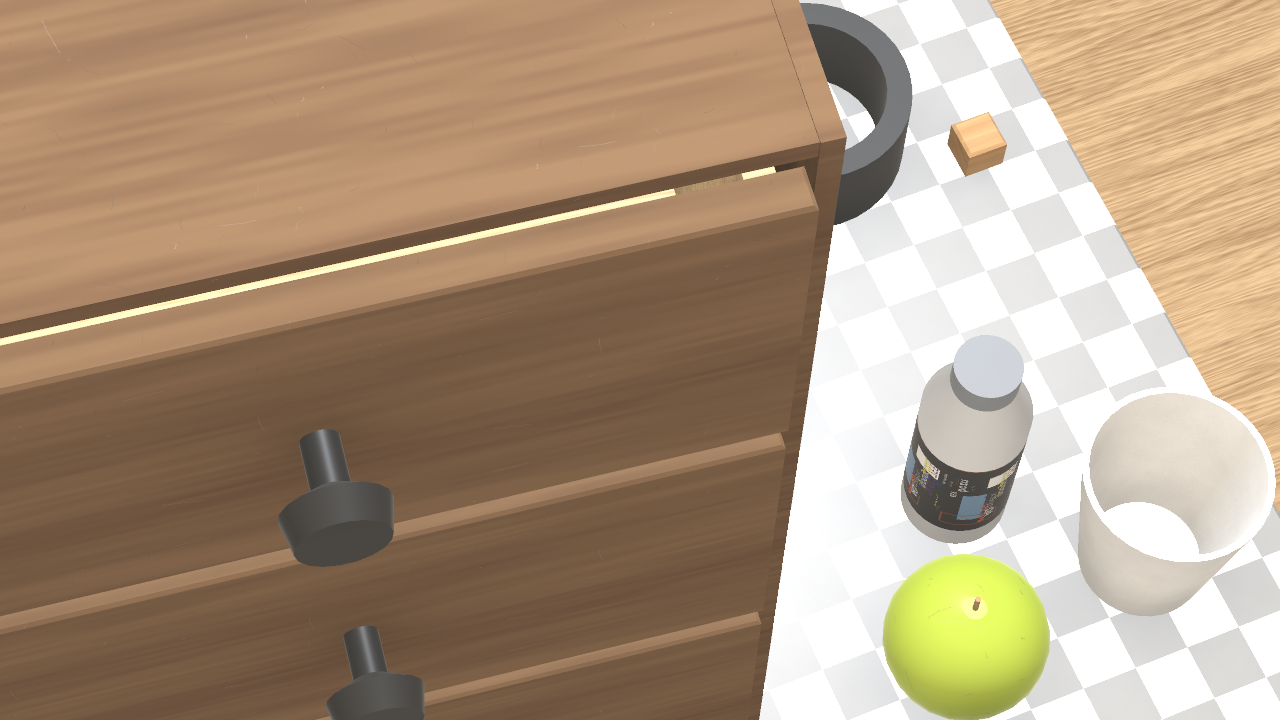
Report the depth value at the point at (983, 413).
116.7 cm
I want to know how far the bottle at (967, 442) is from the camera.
117.8 cm
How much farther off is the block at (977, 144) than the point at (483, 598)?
57.2 cm
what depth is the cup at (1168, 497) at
126.2 cm
